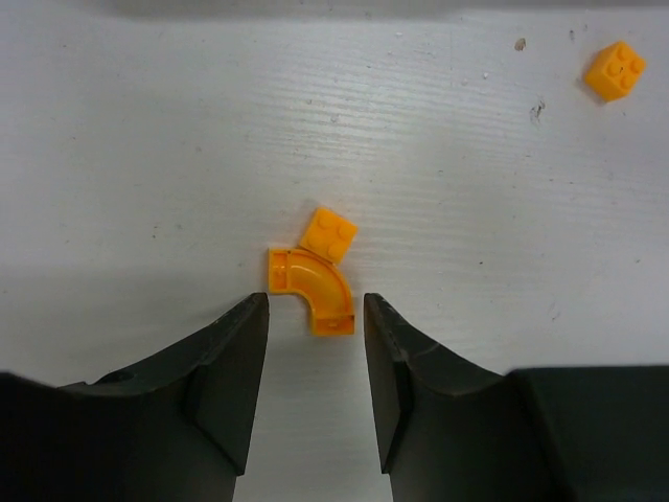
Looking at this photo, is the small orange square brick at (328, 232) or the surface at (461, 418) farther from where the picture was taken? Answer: My answer is the small orange square brick at (328, 232).
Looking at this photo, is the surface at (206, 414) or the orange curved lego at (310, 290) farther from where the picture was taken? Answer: My answer is the orange curved lego at (310, 290).
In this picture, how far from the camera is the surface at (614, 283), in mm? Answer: Estimated at 184 mm.
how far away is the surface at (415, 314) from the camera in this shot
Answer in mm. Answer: It's about 166 mm away.
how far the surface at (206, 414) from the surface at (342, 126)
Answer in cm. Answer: They're about 11.3 cm apart.
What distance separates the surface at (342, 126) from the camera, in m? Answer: Approximately 0.153 m.
